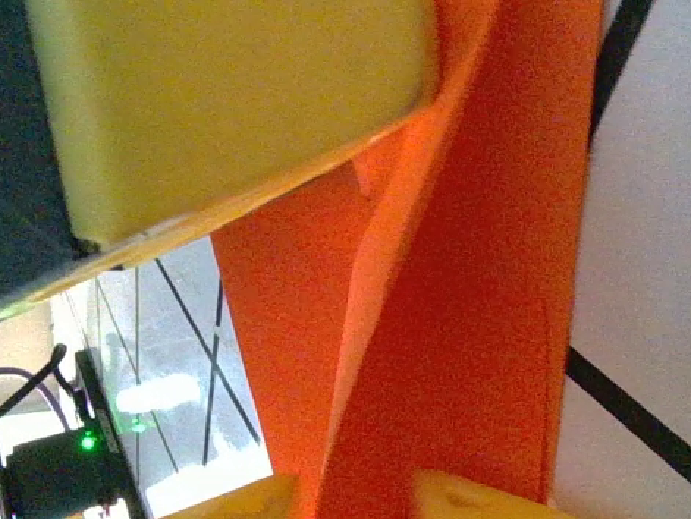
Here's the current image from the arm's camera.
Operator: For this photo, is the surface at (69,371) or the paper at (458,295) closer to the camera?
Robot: The paper at (458,295) is nearer.
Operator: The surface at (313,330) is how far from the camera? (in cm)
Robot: The depth is 11.9 cm.
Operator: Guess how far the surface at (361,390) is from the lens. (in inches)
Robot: Somewhere near 3.7 in.
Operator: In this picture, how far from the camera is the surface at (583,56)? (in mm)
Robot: Estimated at 70 mm.
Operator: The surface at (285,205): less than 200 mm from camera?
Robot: yes
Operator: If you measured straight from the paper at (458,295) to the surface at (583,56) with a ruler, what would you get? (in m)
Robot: Straight line: 0.035 m.
